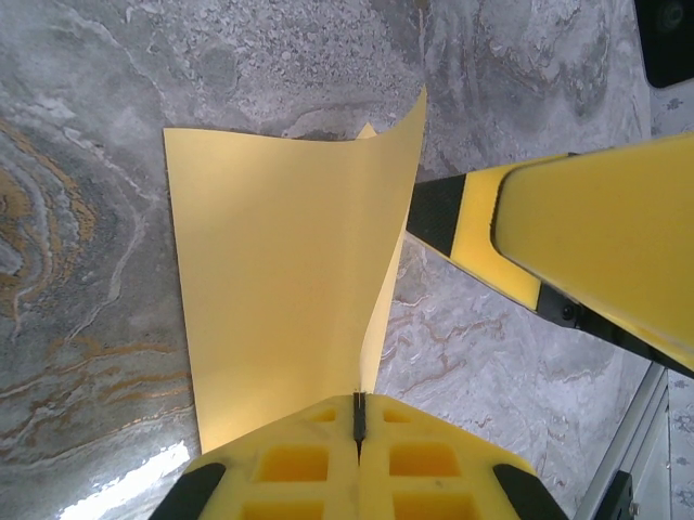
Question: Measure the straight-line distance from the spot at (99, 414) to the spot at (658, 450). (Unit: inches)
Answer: about 24.7 inches

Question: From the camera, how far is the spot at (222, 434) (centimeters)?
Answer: about 11.5 centimeters

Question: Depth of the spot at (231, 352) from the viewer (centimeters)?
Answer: about 11.5 centimeters

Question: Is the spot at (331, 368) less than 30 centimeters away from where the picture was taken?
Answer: yes

